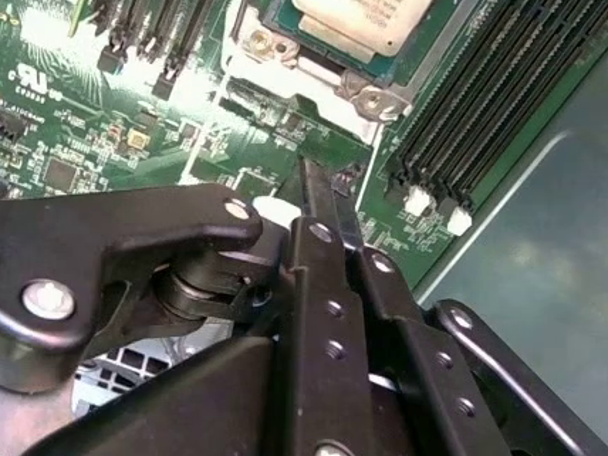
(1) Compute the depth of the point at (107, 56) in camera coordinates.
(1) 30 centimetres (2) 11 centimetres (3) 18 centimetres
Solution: (3) 18 centimetres
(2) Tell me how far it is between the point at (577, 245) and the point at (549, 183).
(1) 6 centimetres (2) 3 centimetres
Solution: (2) 3 centimetres
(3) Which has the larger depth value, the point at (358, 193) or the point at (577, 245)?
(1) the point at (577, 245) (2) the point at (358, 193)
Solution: (2) the point at (358, 193)
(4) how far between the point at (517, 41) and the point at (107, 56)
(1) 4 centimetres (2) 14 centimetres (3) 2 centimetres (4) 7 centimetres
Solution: (2) 14 centimetres
